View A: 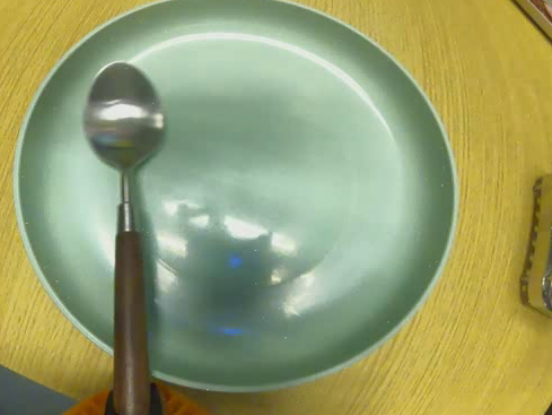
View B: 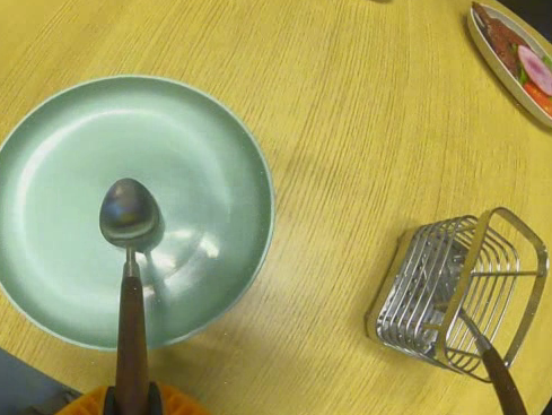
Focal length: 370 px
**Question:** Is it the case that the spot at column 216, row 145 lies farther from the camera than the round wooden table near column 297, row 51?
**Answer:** Nope

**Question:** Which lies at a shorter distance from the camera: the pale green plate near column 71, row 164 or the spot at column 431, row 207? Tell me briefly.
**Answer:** It looks like the pale green plate near column 71, row 164 is nearer.

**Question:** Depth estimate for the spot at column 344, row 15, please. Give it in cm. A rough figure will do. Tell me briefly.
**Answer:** Roughly 34 centimeters from the viewpoint.

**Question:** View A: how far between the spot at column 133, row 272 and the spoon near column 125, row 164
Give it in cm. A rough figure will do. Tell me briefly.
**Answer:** Around 6 centimeters, point to point.

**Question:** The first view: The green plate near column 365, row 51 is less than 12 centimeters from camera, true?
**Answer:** Nope

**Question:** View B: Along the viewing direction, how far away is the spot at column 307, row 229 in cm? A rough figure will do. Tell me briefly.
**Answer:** It's 27 centimeters away.

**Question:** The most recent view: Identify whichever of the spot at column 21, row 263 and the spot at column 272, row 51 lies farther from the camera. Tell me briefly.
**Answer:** Probably the spot at column 272, row 51.

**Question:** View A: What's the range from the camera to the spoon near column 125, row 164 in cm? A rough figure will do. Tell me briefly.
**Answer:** It's 16 centimeters away.

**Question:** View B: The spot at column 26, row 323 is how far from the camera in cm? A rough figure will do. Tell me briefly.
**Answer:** Maybe 21 centimeters.

